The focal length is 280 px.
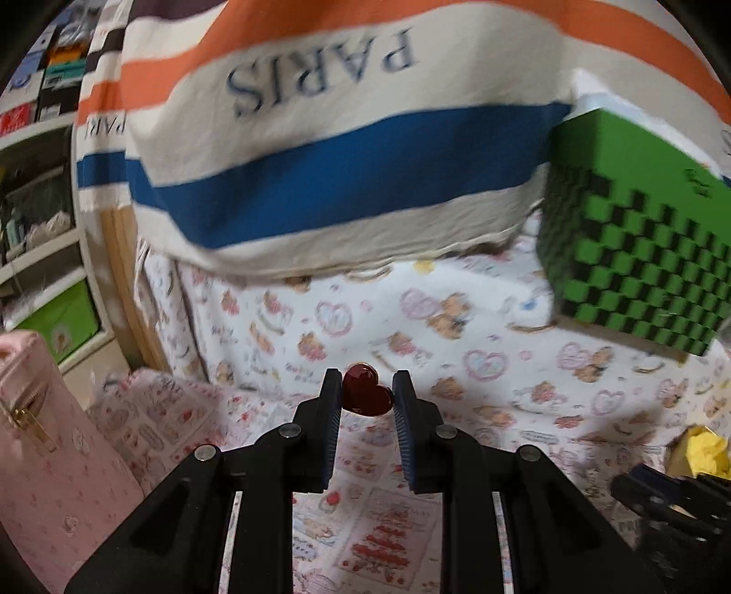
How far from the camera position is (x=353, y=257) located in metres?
0.202

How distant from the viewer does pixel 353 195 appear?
0.169m

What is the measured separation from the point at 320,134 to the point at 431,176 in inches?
2.98

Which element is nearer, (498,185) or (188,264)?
(498,185)

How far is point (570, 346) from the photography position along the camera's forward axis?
0.167 meters

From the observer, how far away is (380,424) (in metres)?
0.241

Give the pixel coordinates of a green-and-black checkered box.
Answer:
(640, 238)

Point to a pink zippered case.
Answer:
[41,439]

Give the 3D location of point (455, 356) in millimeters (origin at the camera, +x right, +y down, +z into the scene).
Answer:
(72, 41, 211)

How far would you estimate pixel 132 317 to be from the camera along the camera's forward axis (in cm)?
100.7

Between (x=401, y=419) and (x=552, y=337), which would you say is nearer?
(x=401, y=419)

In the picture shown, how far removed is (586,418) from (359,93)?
1.054ft

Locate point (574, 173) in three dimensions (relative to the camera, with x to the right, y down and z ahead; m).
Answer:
(0.138, -0.086, 0.130)

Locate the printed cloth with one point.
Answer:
(457, 329)

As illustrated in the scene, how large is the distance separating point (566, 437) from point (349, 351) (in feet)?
0.782

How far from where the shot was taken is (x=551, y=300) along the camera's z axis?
0.545ft

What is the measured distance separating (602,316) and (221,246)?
0.936ft

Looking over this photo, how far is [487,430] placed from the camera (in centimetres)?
22.7

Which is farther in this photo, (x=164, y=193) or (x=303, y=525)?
(x=164, y=193)

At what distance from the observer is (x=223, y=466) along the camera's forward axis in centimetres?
6.4

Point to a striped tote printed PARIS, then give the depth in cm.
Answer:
[320, 137], 15.6 cm
